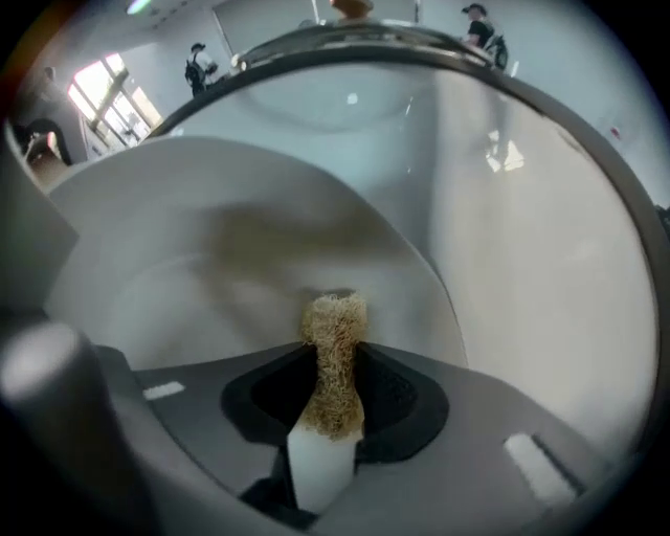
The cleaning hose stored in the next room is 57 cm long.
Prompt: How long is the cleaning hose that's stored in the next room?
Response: The cleaning hose is 57 cm long.

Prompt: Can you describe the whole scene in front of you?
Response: My black gripper jaws are holding a tan, fibrous scrubbing piece with a white part below it, close to a large pale rounded surface. A big round glass-like rim with a dark edge curves behind it. In the background there are people wearing caps, white walls and a bright window.

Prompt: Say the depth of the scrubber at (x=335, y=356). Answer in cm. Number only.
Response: 10

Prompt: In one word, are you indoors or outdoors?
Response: Indoors

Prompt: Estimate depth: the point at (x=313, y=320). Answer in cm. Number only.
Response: 10

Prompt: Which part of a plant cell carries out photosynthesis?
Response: The chloroplast

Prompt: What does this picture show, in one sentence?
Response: It shows a wrist-camera view of a gripper holding a tan, bristly scrubber near a pale curved surface, with a round glass-like object and a few people behind.

